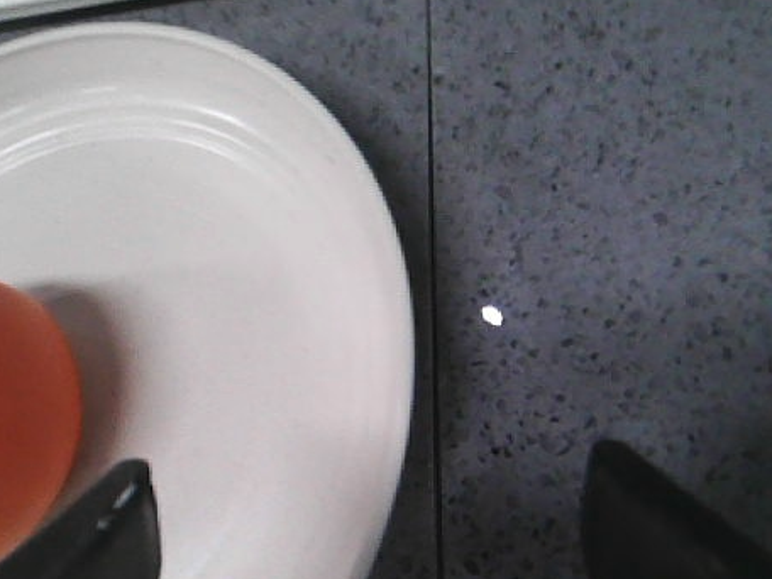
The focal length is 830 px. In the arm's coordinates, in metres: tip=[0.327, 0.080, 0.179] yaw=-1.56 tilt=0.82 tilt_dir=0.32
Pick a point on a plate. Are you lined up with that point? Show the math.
Plate: at (137, 173)
Spot straight below the gripper: (484, 557)
Offset right in the picture ~ -0.087 m
Offset up in the picture ~ 0.105 m
Picture right, in the arm's axes = (cos(yaw), sin(yaw)) = (cos(-1.56), sin(-1.56)) = (0.011, -1.000)
Picture up, in the arm's axes = (-sin(yaw), cos(yaw)) = (1.000, 0.011)
Move = offset right * picture right + offset up * picture up = -0.087 * (0.011, -1.000) + 0.105 * (1.000, 0.011) = (0.104, 0.088) m
Goal = tip + move = (0.327, 0.080) + (0.104, 0.088) = (0.431, 0.168) m
Distance to move = sqrt(0.104**2 + 0.088**2) = 0.136 m
Lined up (within 0.02 m)? 0.136 >= 0.02, so no
